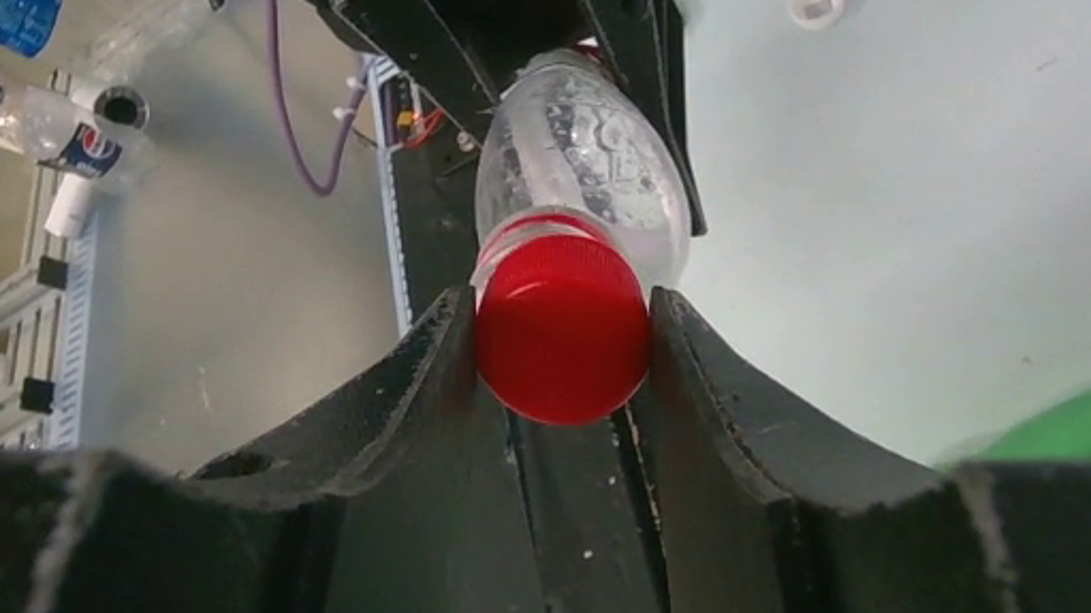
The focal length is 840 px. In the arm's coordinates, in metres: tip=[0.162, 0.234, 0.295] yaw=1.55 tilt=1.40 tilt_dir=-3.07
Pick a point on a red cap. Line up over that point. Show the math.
Red cap: pixel (560, 329)
Going straight down, the gripper lands at: (566, 302)
Offset right in the picture: about 0.003 m
Offset up in the picture: about -0.008 m
Picture right, in the arm's axes = (cos(yaw), sin(yaw)) = (cos(1.55), sin(1.55)) = (0.021, 1.000)
Picture up, in the arm's axes = (-sin(yaw), cos(yaw)) = (-1.000, 0.021)
Move = offset right * picture right + offset up * picture up = 0.003 * (0.021, 1.000) + (-0.008) * (-1.000, 0.021) = (0.008, 0.003) m
Target = tip + move = (0.162, 0.234) + (0.008, 0.003) = (0.170, 0.237) m
Distance to move = sqrt(0.008^2 + 0.003^2) = 0.009 m
Lined up to begin with (within 0.02 m)? 0.009 < 0.02, so yes
